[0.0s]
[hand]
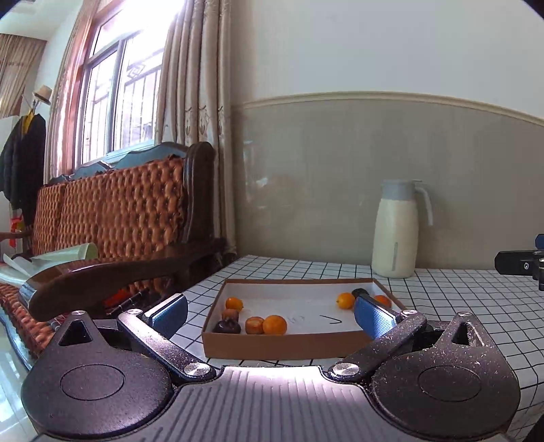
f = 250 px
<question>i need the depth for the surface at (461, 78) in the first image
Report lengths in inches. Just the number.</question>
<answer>22.6</answer>
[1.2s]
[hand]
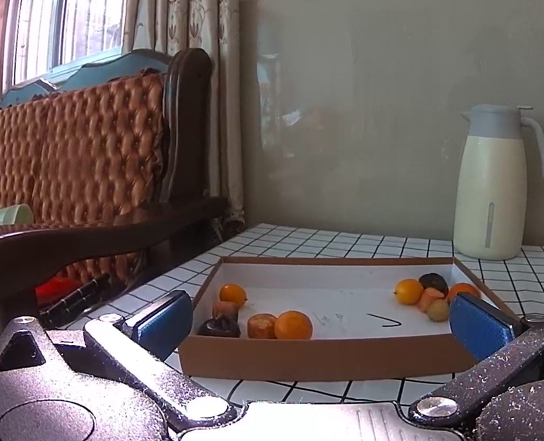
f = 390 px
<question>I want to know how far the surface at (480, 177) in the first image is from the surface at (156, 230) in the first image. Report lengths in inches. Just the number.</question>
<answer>43.5</answer>
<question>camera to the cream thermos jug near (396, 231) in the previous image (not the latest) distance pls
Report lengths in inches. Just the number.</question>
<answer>24.5</answer>
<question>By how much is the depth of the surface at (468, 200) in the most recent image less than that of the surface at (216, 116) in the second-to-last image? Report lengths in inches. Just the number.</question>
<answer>8.9</answer>
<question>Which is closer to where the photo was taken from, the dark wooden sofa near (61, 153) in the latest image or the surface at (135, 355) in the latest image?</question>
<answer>surface at (135, 355) in the latest image</answer>
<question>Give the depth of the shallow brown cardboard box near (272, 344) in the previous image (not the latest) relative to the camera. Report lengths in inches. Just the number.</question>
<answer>13.1</answer>
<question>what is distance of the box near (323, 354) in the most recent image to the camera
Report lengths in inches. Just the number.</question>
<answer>13.0</answer>
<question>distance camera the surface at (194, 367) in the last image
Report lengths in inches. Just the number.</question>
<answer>13.6</answer>
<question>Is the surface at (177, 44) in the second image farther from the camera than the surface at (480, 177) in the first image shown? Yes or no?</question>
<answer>yes</answer>
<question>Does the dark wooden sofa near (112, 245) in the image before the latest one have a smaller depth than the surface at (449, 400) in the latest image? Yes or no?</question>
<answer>no</answer>
